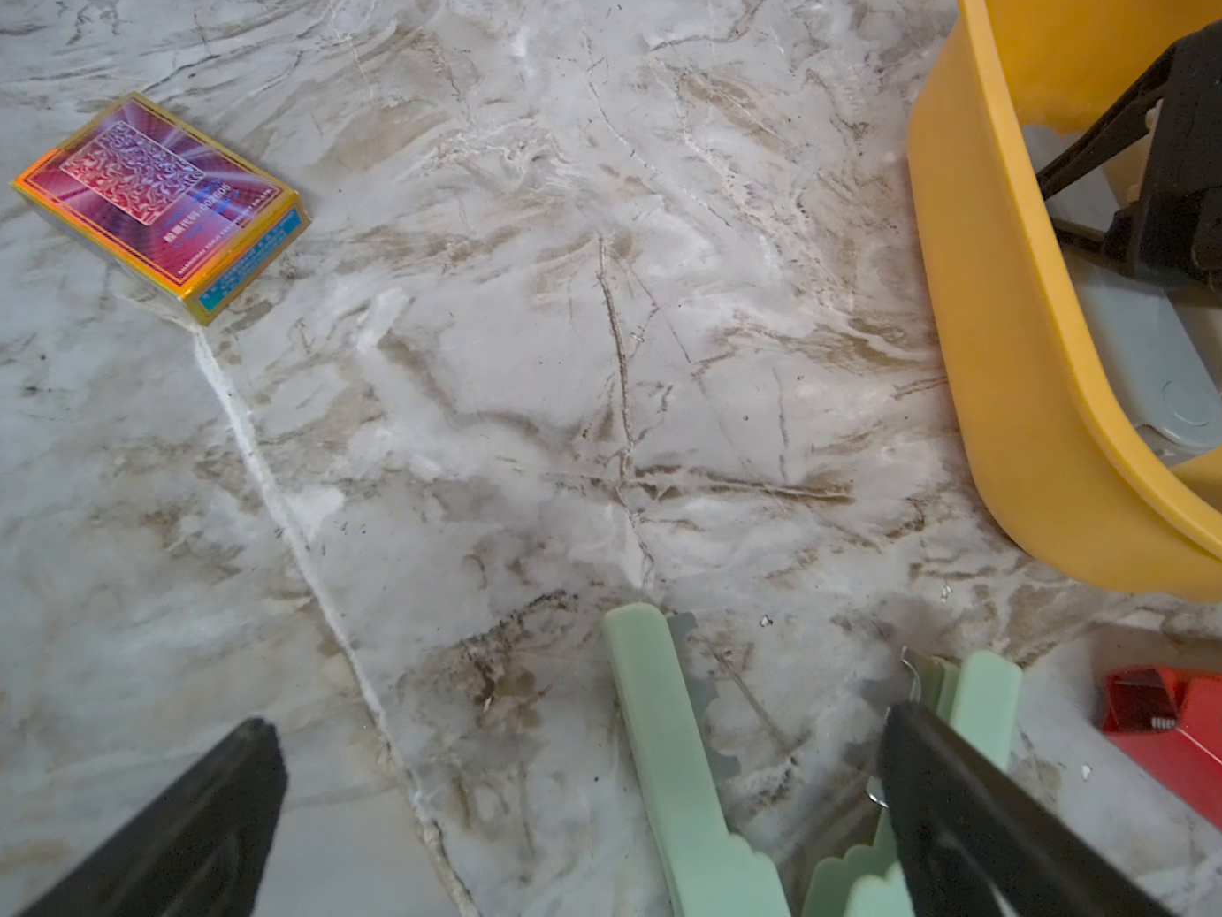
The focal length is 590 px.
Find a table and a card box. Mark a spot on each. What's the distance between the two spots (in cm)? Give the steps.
Table: pixel (558, 316), depth ≈ 23.7 cm
Card box: pixel (161, 199), depth ≈ 22.5 cm
Gap across the image ≈ 15.5 cm
Depth gap = 23.7 - 22.5 = 1.2 cm
Straight-line distance = √(gap across the image² + depth gap²) = √(15.5² + 1.2²) = 15.5 cm
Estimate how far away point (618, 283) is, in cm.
24.5
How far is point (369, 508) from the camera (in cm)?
20.2
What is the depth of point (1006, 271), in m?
0.18
